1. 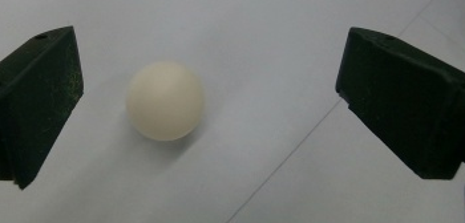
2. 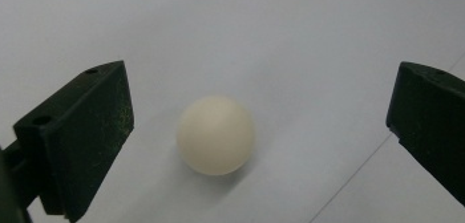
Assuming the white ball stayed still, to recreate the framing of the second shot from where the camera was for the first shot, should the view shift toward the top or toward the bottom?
toward the top
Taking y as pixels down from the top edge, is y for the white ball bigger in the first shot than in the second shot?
no
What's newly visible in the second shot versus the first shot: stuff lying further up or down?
up
